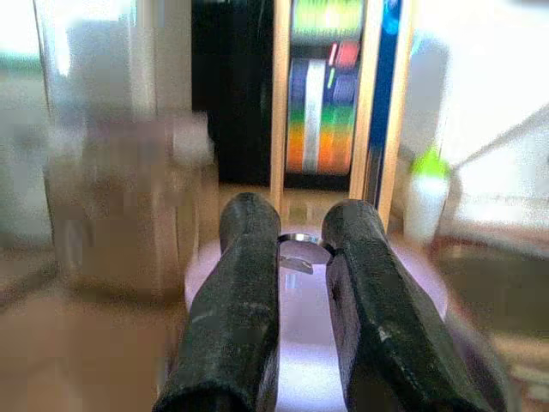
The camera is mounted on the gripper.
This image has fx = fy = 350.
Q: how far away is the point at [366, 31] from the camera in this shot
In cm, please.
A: 32.6
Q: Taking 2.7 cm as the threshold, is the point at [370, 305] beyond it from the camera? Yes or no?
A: Yes
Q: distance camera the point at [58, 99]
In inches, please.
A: 9.4
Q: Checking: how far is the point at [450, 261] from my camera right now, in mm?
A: 425
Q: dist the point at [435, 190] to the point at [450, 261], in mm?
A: 92
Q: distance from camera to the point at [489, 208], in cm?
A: 51.0
